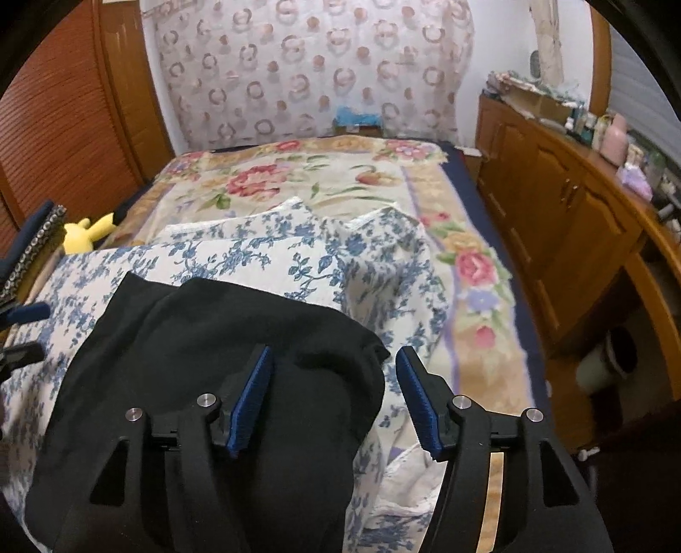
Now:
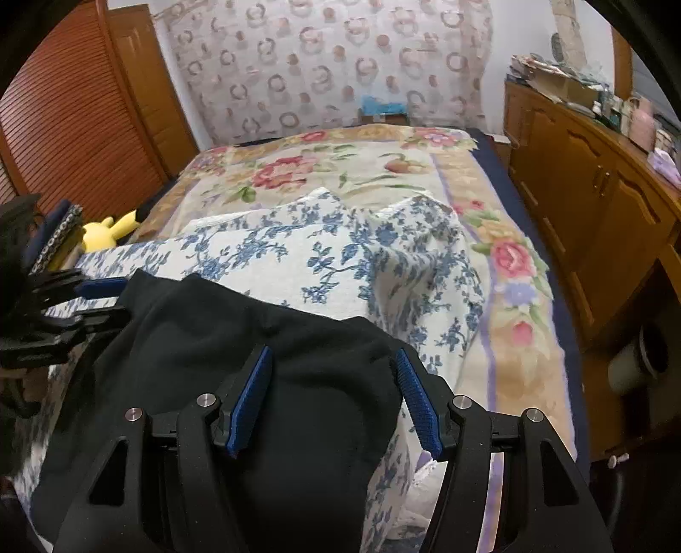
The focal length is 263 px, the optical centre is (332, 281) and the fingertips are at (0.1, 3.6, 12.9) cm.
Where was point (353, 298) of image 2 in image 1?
[329, 302]
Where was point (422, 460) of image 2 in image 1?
[394, 453]
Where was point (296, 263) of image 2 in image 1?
[279, 271]
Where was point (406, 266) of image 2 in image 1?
[373, 275]
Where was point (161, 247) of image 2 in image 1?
[148, 253]
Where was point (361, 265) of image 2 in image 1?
[335, 273]
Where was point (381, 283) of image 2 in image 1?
[352, 290]
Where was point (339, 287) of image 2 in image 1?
[317, 292]
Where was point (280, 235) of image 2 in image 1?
[263, 246]
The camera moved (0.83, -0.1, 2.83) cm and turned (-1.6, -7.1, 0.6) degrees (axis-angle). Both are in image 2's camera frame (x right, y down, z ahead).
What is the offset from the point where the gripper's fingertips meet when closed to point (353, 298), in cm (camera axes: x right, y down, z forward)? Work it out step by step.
In image 1: (329, 302)
Lens distortion: small
With the camera's turn undone = (329, 302) rotated by (1.6, 7.1, -0.6) degrees = (362, 295)
Parallax in x = 362 - 353 = 9 px, too small to triangulate
Depth by eye ≈ 15.6 cm
Right of the camera = (x - centre x) × depth / focal length = (353 - 332) × 15.6 / 263 = 1.2 cm
Down from the camera = (y - centre y) × depth / focal length = (298 - 281) × 15.6 / 263 = 1.0 cm
From the fingertips = (right, down, depth) - fingertips = (1.2, 1.0, 15.6) - (0.1, 3.6, 12.9) = (1.1, -2.6, 2.7) cm
Between the fingers? no
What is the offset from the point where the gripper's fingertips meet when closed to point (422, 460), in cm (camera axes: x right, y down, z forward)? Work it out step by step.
In image 1: (394, 453)
Lens distortion: too large to triangulate
Depth by eye ≈ 25.7 cm
Right of the camera ≈ 11.2 cm
Down from the camera ≈ 22.3 cm
From the fingertips = (right, down, depth) - fingertips = (11.2, 22.3, 25.7) - (0.1, 3.6, 12.9) = (11.1, 18.7, 12.8) cm
Between the fingers? no
